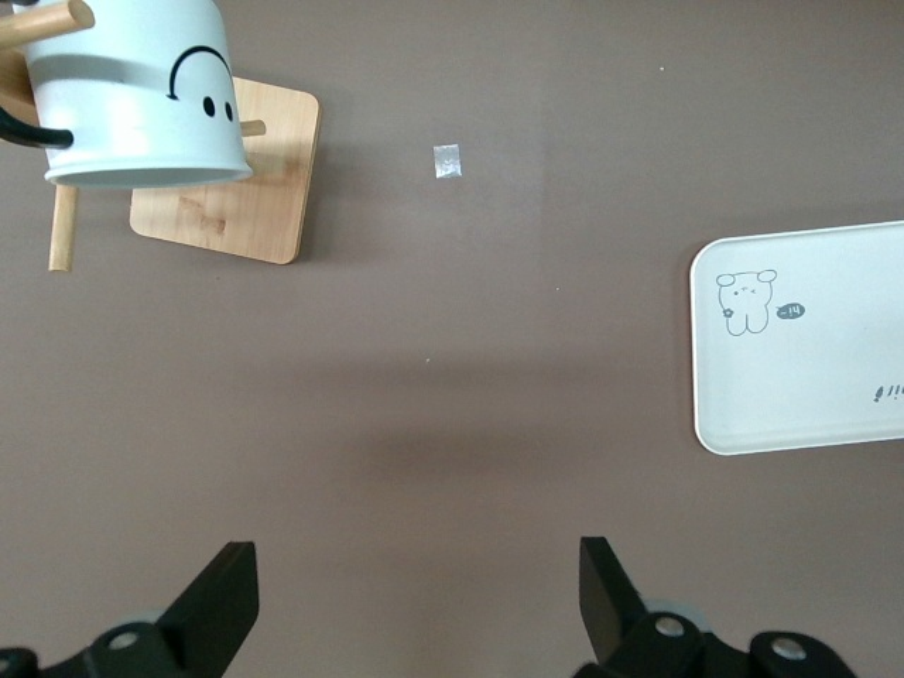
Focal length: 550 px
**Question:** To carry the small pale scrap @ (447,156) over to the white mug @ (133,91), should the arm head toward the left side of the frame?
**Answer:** yes

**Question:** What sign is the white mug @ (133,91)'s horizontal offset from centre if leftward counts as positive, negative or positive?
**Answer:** positive

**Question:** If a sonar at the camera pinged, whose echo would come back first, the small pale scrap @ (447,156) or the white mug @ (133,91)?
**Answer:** the white mug

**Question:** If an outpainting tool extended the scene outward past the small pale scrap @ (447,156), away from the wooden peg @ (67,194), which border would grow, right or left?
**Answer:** right

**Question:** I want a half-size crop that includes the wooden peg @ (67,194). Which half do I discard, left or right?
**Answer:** right

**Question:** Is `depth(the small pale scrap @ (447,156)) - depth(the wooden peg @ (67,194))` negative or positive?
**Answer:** positive

